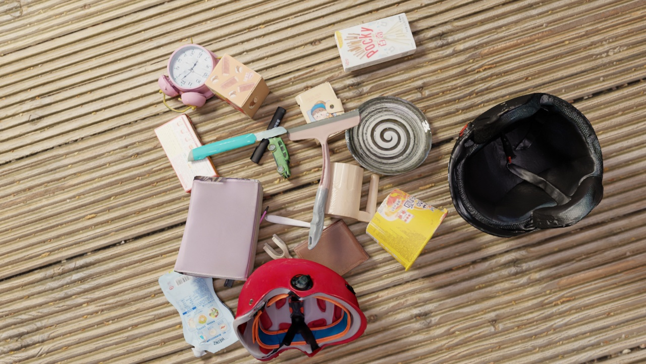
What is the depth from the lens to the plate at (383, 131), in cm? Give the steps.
Edge pixels: (345, 135), (431, 135)
Actual span across the line of sight ≈ 18.0 cm
Span in the image = 431 - 345 = 86 px
Focal length ≈ 460 px
Depth = focal length · actual span / span in the image = 460 · 18.0 / 86 = 96.3 cm
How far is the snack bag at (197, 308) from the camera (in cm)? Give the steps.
Edge pixels: (173, 271), (212, 352)
Actual span across the line of sight ≈ 18.5 cm
Span in the image = √((212 - 173)² + (352 - 271)²) = 90 px
Depth = focal length · actual span / span in the image = 460 · 18.5 / 90 = 94.6 cm
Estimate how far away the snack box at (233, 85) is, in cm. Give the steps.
Edge pixels: (213, 69), (263, 101)
Actual span across the line of sight ≈ 12.5 cm
Span in the image = √((263 - 213)² + (101 - 69)²) = 59 px
Depth = focal length · actual span / span in the image = 460 · 12.5 / 59 = 97.5 cm
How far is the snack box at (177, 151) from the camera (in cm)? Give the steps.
Edge pixels: (155, 128), (190, 192)
Actual span across the line of sight ≈ 15.5 cm
Span in the image = √((190 - 155)² + (192 - 128)²) = 73 px
Depth = focal length · actual span / span in the image = 460 · 15.5 / 73 = 97.7 cm
